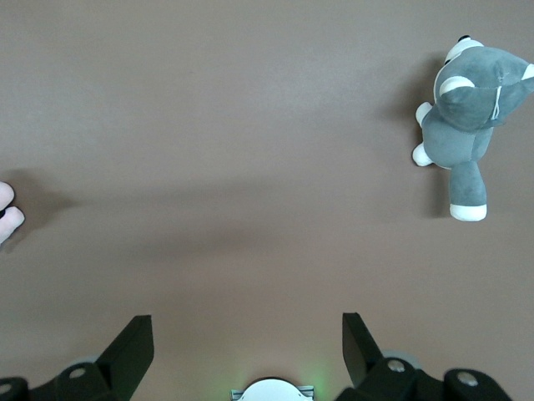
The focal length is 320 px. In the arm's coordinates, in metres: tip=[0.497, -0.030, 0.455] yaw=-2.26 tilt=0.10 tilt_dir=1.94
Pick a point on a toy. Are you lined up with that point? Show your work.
Toy: pixel (482, 83)
Going straight down, the gripper lands at: (272, 184)
Offset right in the image ≈ 0.282 m
Offset up in the image ≈ 0.156 m
Image right, in the arm's axes = (cos(yaw), sin(yaw)) = (cos(-2.26), sin(-2.26)) = (-0.636, -0.772)
Image up, in the arm's axes = (-sin(yaw), cos(yaw)) = (0.772, -0.636)
Move = offset right · image right + offset up · image up = 0.282 · (-0.636, -0.772) + 0.156 · (0.772, -0.636) = (-0.059, -0.317) m
Goal = tip + move = (0.497, -0.030) + (-0.059, -0.317) = (0.438, -0.347) m
Length of the move = √((-0.059)² + (-0.317)²) = 0.322 m
Lined up (within 0.02 m)? 0.322 ≥ 0.02, so no
